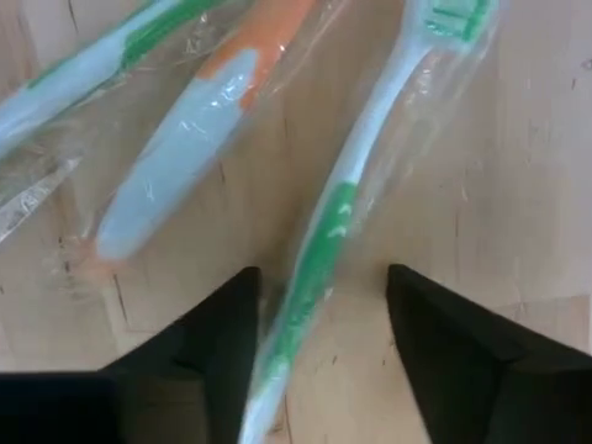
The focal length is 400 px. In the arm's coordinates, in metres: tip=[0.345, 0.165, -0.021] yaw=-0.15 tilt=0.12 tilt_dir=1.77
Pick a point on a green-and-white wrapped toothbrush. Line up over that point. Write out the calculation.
Green-and-white wrapped toothbrush: at (334, 228)
Going straight down, the gripper lands at: (331, 285)
Offset right in the image ~ 0.000 m
Offset up in the image ~ 0.020 m
Image right, in the arm's axes = (cos(yaw), sin(yaw)) = (cos(-0.15), sin(-0.15)) = (0.989, -0.149)
Image up, in the arm's axes = (-sin(yaw), cos(yaw)) = (0.149, 0.989)
Move = offset right * image right + offset up * image up = 0.000 * (0.989, -0.149) + 0.020 * (0.149, 0.989) = (0.003, 0.020) m
New position = tip + move = (0.345, 0.165) + (0.003, 0.020) = (0.348, 0.185) m
Length of the move = sqrt(0.003**2 + 0.020**2) = 0.02022 m
Lined up before the move (within 0.02 m)? 0.02022 >= 0.02, so no
